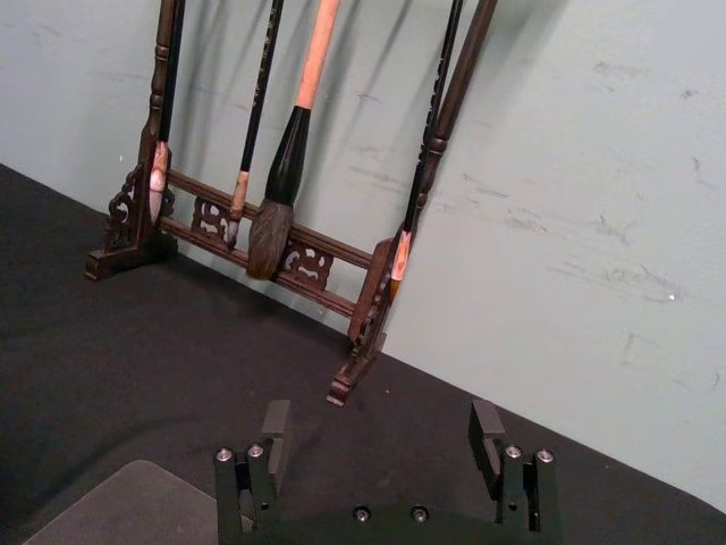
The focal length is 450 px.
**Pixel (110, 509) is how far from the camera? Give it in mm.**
223 millimeters.

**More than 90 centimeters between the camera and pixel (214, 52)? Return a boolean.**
False

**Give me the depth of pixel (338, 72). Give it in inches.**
14.9 inches.

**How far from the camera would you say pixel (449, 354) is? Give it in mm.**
404 millimeters.

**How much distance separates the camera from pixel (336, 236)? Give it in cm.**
41.7 centimeters.

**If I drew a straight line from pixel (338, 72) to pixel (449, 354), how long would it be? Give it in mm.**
265 millimeters.

